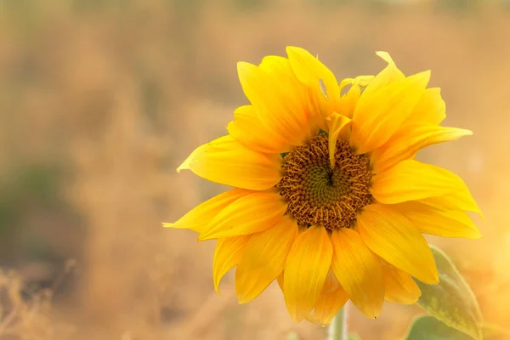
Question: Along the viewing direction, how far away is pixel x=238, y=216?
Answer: 14.7 in

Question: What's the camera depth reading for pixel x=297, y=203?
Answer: 15.6 in

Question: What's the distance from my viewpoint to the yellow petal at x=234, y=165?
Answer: 14.9 in

